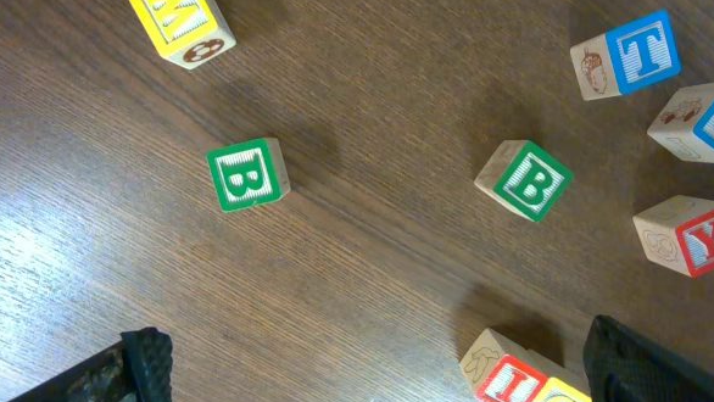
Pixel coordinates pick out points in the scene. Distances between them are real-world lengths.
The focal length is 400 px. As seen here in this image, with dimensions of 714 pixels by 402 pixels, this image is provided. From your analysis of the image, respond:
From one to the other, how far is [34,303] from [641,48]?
0.348 m

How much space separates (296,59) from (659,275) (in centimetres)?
24.4

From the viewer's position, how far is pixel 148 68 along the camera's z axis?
0.210m

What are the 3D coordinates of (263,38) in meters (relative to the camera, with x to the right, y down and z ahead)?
(-0.048, -0.085, 0.208)

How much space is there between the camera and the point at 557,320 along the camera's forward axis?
0.233 metres

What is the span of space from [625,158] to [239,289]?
0.232 meters

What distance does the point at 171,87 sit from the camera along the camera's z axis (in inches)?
8.33

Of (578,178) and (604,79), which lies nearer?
(604,79)

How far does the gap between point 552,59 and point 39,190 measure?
0.947 feet

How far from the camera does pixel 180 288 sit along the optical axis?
228 mm

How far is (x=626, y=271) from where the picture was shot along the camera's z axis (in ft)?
0.749

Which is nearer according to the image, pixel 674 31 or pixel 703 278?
pixel 674 31

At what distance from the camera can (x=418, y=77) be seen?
0.694 feet

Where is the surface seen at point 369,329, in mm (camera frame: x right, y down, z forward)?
(8, 76, 232)

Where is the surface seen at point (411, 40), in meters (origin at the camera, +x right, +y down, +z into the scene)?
(0.029, -0.084, 0.209)

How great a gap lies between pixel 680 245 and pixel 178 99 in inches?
10.70

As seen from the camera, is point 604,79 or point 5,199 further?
point 5,199

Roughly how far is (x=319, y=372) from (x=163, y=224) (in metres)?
0.125

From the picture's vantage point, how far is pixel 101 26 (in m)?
0.207

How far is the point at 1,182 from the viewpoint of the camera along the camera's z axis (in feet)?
0.717

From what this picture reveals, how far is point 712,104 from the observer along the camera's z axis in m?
0.185
